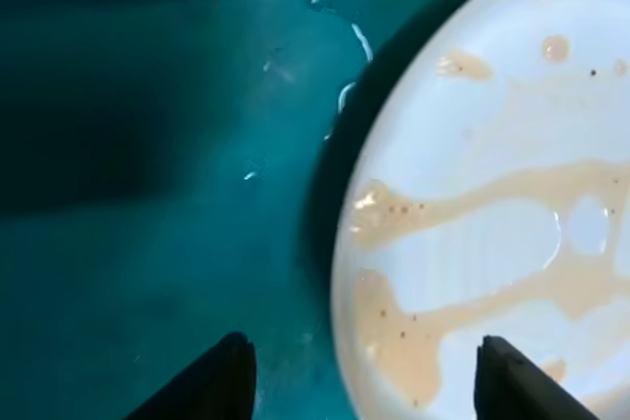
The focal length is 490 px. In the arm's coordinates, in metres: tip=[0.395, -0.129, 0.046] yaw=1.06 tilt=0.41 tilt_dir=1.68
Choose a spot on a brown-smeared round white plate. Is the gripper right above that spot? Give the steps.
Brown-smeared round white plate: pixel (573, 215)
Where the gripper would land: (304, 264)
Offset right in the image ≈ 0.093 m
Offset up in the image ≈ 0.008 m
Image right, in the arm's axes = (cos(yaw), sin(yaw)) = (cos(1.06), sin(1.06)) = (0.489, 0.872)
Image up, in the arm's axes = (-sin(yaw), cos(yaw)) = (-0.872, 0.489)
Move = offset right × image right + offset up × image up = 0.093 × (0.489, 0.872) + 0.008 × (-0.872, 0.489) = (0.039, 0.085) m
Goal = tip + move = (0.395, -0.129) + (0.039, 0.085) = (0.434, -0.044) m
Length of the move = √(0.039² + 0.085²) = 0.094 m
Lined up (within 0.02 m)? 0.094 ≥ 0.02, so no
